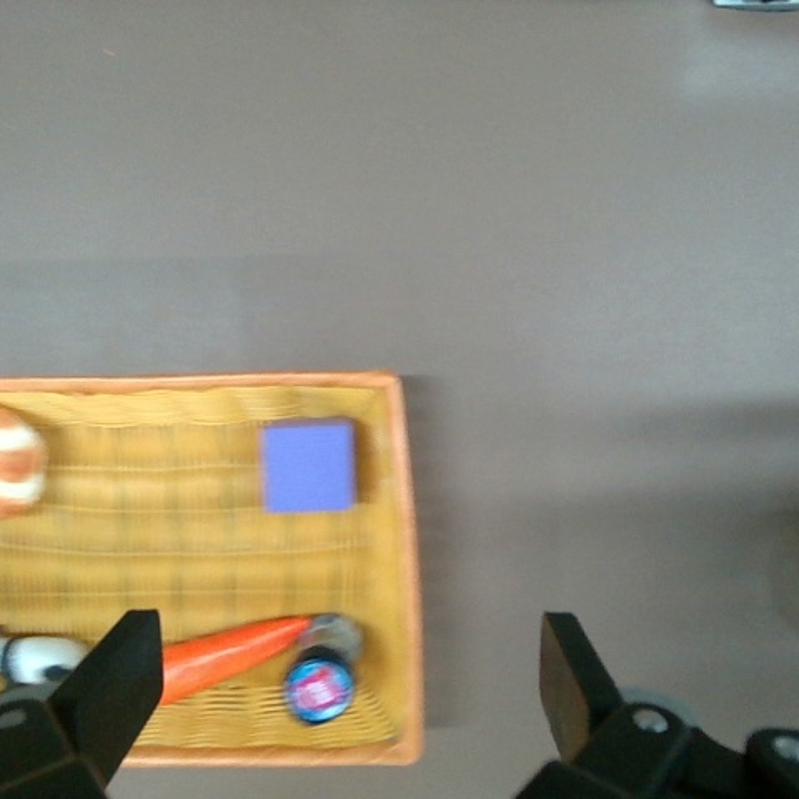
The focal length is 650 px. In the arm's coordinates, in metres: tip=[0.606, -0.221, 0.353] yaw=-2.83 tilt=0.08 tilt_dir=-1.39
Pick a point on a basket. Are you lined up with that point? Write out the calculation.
Basket: at (147, 520)
Spot straight below the gripper: (374, 485)
Error right in the image ~ -0.183 m
Error up in the image ~ -0.030 m
Image right, in the arm's axes = (cos(yaw), sin(yaw)) = (cos(-2.83), sin(-2.83)) = (-0.952, -0.307)
Image up, in the arm's axes = (-sin(yaw), cos(yaw)) = (0.307, -0.952)
Move = error right * image right + error up * image up = -0.183 * (-0.952, -0.307) + (-0.030) * (0.307, -0.952) = (0.165, 0.085) m
New position = tip + move = (0.606, -0.221) + (0.165, 0.085) = (0.771, -0.136) m
Distance to move = sqrt(0.165**2 + 0.085**2) = 0.186 m
Lined up (within 0.02 m)? 0.186 >= 0.02, so no
